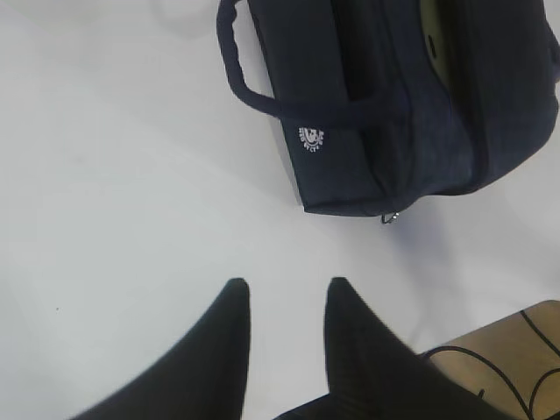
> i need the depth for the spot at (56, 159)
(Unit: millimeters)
355
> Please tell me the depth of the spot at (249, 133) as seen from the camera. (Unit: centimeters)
38.6
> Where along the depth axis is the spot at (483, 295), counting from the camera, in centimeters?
43.3
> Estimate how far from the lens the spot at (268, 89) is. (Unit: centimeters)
38.7
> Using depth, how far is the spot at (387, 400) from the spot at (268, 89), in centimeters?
35.0
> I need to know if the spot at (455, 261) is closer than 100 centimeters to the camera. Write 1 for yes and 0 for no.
1
